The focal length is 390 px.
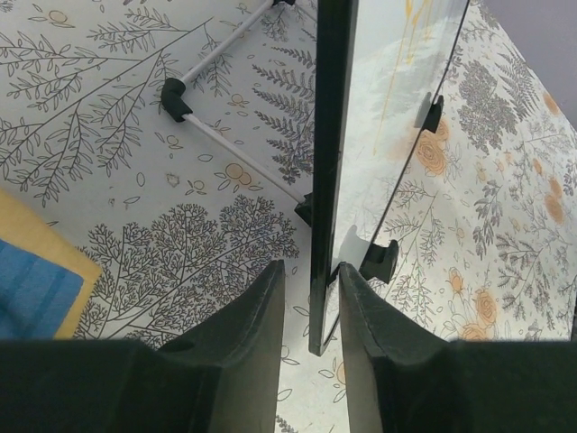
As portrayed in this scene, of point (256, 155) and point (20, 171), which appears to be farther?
point (256, 155)

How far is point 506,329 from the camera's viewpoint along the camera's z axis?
308mm

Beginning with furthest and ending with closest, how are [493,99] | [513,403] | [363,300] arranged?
[493,99]
[363,300]
[513,403]

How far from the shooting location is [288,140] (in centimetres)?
25.9

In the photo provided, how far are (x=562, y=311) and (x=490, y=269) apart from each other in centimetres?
11.6

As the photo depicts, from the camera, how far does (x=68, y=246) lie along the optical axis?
0.165 m

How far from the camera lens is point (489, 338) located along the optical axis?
0.966 ft

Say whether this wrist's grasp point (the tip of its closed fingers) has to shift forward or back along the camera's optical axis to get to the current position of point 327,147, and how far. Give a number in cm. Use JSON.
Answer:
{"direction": "back", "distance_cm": 6.1}

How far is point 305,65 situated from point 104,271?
20.6 centimetres

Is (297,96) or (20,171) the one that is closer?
(20,171)

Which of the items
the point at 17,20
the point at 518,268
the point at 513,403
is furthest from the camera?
the point at 518,268

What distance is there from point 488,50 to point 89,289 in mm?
546

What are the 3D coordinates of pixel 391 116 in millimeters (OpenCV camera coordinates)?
(40, -38, 146)

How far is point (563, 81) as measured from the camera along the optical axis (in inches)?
23.71

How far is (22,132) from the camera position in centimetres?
18.1

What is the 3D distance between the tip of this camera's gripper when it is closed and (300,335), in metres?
0.080

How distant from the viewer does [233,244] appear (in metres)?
0.213

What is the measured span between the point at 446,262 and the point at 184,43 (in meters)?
0.244

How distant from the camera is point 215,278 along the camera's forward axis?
20.1cm

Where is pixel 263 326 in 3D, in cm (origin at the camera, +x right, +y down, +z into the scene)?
(-0.5, 2.4, 8.6)

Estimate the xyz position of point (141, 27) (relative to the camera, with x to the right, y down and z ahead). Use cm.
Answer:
(-8.5, -11.0, 23.3)

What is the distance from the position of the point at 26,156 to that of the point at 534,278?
1.344 feet

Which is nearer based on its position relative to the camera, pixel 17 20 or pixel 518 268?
pixel 17 20

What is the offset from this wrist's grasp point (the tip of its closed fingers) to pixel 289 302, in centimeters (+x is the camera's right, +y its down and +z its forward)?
(-0.9, 2.8, 6.8)

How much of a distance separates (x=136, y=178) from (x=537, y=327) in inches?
13.92

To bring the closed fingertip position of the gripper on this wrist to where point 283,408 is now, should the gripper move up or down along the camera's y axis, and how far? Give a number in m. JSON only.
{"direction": "down", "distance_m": 0.076}

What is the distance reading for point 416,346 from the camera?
69 mm
